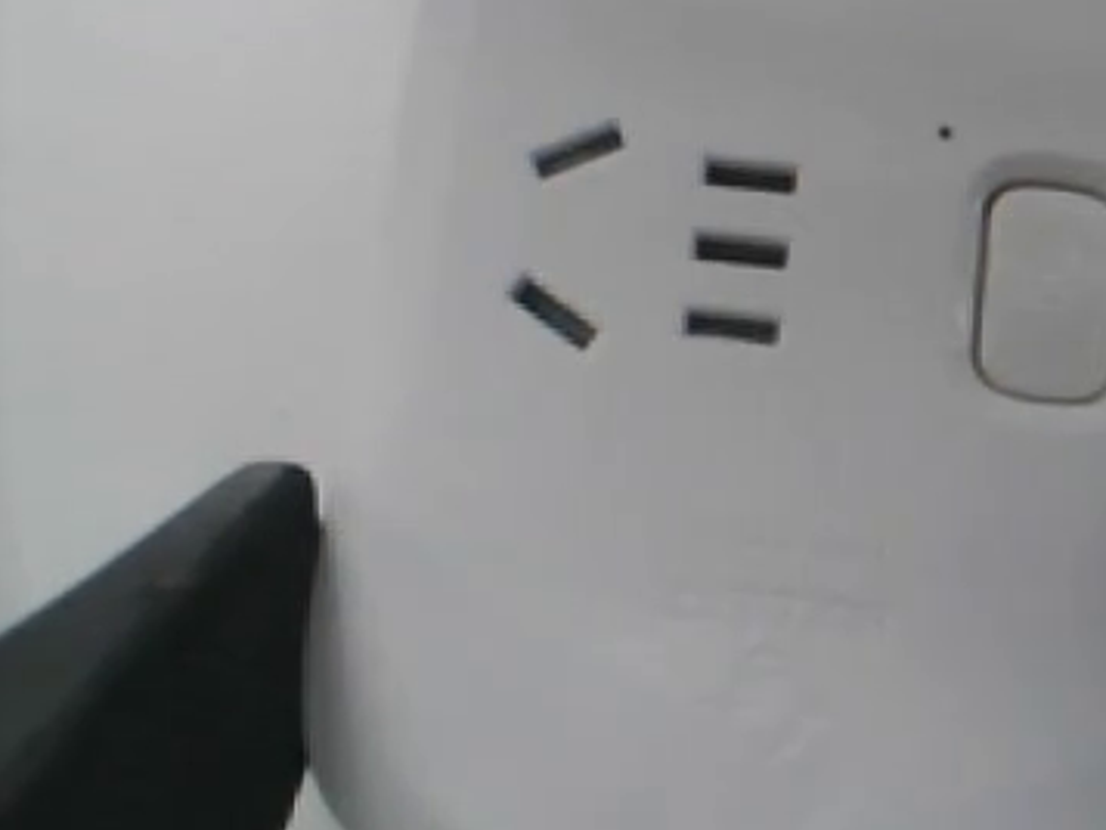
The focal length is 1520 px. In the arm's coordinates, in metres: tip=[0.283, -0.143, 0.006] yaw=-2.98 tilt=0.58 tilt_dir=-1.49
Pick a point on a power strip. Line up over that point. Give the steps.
Power strip: pixel (800, 602)
Spot straight below the gripper: (781, 628)
Error right in the image ≈ 0.000 m
Error up in the image ≈ 0.002 m
Image right, in the arm's axes = (cos(yaw), sin(yaw)) = (cos(-2.98), sin(-2.98)) = (-0.987, -0.161)
Image up, in the arm's axes = (-sin(yaw), cos(yaw)) = (0.161, -0.987)
Move = error right × image right + error up × image up = 0.000 × (-0.987, -0.161) + 0.002 × (0.161, -0.987) = (0.000, -0.002) m
Target = tip + move = (0.283, -0.143) + (0.000, -0.002) = (0.283, -0.145) m
Length of the move = √(0.000² + (-0.002)²) = 0.002 m
Lined up already (within 0.02 m)? 0.002 < 0.02, so yes
